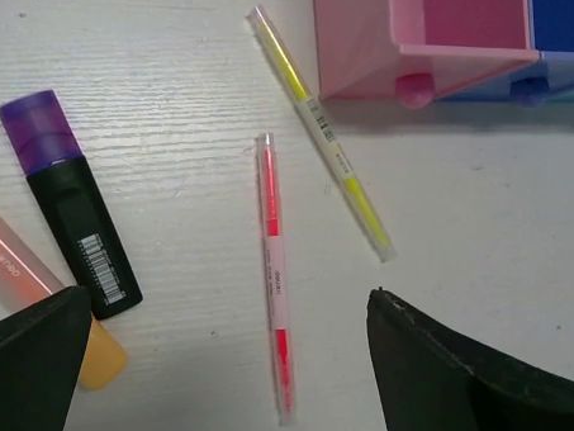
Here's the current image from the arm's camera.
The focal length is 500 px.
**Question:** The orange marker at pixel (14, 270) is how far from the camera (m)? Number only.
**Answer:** 0.208

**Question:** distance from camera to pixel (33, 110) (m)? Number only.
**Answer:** 0.209

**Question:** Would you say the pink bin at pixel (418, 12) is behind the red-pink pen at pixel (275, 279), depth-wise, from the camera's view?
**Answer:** Yes.

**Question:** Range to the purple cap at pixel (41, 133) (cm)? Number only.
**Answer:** 21.0

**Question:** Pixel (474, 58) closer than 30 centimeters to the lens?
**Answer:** Yes.

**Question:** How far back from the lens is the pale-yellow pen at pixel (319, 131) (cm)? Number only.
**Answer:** 27.1

